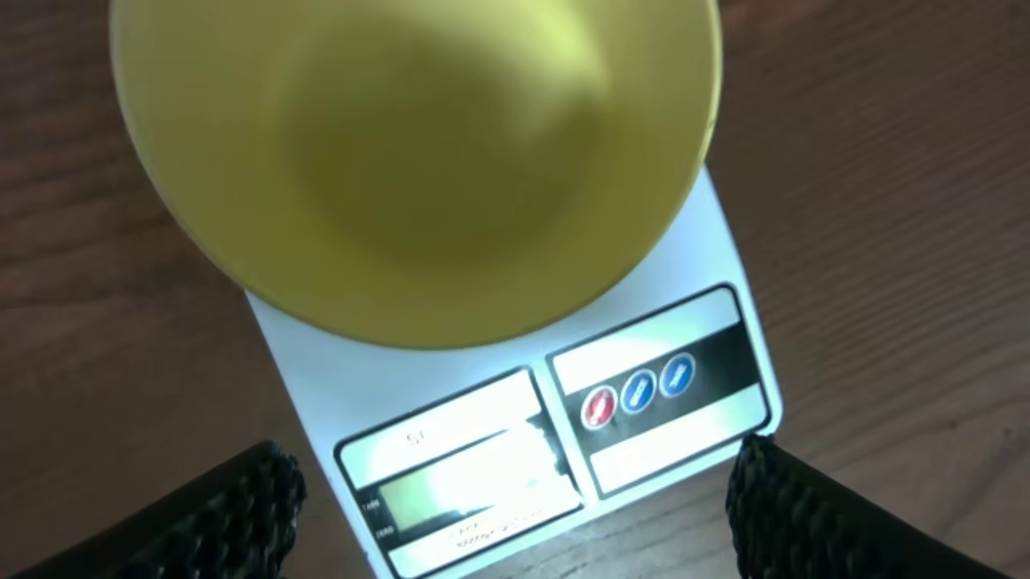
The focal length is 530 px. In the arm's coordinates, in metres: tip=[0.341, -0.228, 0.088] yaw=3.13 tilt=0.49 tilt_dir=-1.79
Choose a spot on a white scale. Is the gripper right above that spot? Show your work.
White scale: at (488, 443)
Where the gripper would land: (491, 399)
Offset right in the image ≈ -0.001 m
Offset up in the image ≈ -0.014 m
Image right, in the arm's axes = (cos(yaw), sin(yaw)) = (cos(3.13), sin(3.13)) = (-1.000, 0.012)
Image up, in the arm's axes = (-sin(yaw), cos(yaw)) = (-0.012, -1.000)
Move = offset right · image right + offset up · image up = -0.001 · (-1.000, 0.012) + (-0.014) · (-0.012, -1.000) = (0.001, 0.014) m
New position = tip + move = (0.341, -0.228) + (0.001, 0.014) = (0.342, -0.214) m
Length of the move = √(0.001² + 0.014²) = 0.014 m
Lined up (within 0.02 m)? 0.014 < 0.02, so yes
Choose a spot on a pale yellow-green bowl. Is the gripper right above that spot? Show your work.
Pale yellow-green bowl: at (424, 158)
Where the gripper would land: (491, 399)
Offset right in the image ≈ -0.021 m
Offset up in the image ≈ 0.072 m
Image right, in the arm's axes = (cos(yaw), sin(yaw)) = (cos(3.13), sin(3.13)) = (-1.000, 0.012)
Image up, in the arm's axes = (-sin(yaw), cos(yaw)) = (-0.012, -1.000)
Move = offset right · image right + offset up · image up = -0.021 · (-1.000, 0.012) + 0.072 · (-0.012, -1.000) = (0.020, -0.072) m
New position = tip + move = (0.341, -0.228) + (0.020, -0.072) = (0.361, -0.300) m
Length of the move = √(0.020² + (-0.072)²) = 0.075 m
Lined up (within 0.02 m)? 0.075 ≥ 0.02, so no
